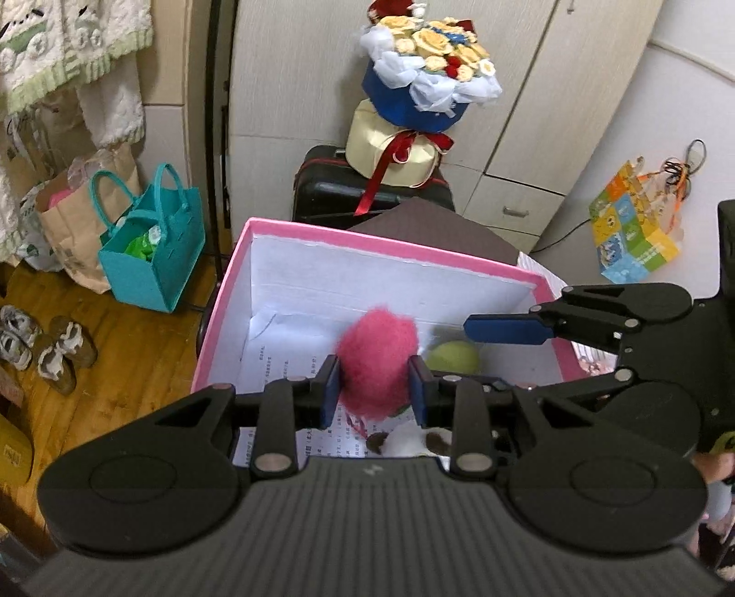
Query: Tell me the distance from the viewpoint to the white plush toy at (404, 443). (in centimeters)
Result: 17.0
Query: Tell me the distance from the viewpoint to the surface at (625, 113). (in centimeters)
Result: 71.5
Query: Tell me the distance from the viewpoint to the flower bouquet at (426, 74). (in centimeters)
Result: 44.7
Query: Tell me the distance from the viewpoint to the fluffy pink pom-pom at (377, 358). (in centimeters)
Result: 13.9
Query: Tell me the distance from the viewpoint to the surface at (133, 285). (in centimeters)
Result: 65.9
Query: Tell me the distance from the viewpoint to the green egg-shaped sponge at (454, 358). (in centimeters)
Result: 24.8
